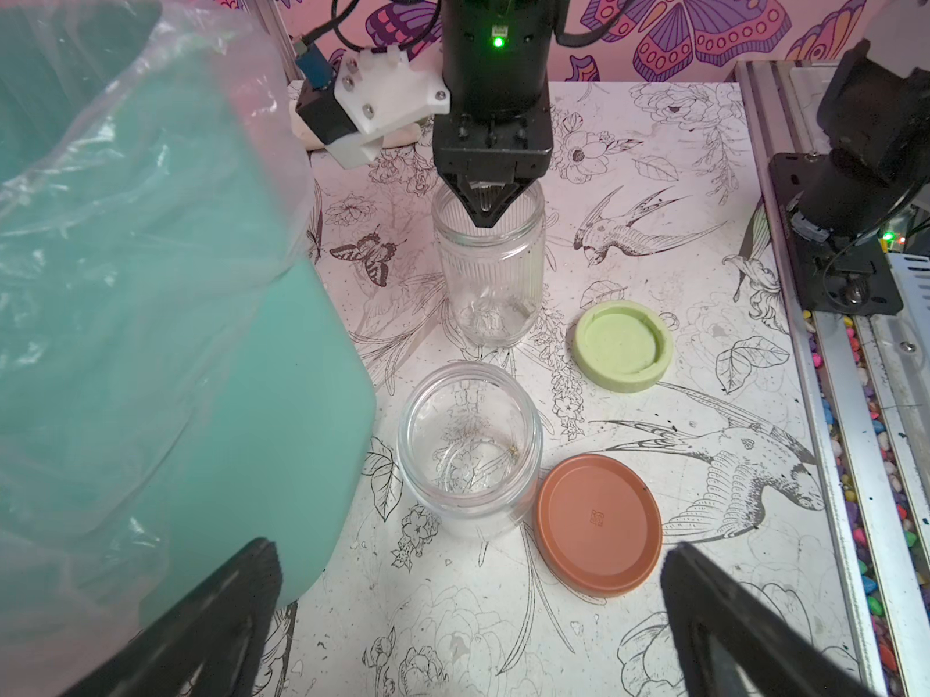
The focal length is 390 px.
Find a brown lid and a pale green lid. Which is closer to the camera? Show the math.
Brown lid: pixel (597, 516), depth ~ 26.2 cm
Pale green lid: pixel (624, 340), depth ~ 34.0 cm
Compare the depths: 26.2 < 34.0
Answer: brown lid
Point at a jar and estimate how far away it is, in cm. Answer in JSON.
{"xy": [492, 259], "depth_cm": 28.0}
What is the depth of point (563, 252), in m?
0.41
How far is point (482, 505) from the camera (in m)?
0.20
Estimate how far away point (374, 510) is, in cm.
29.7
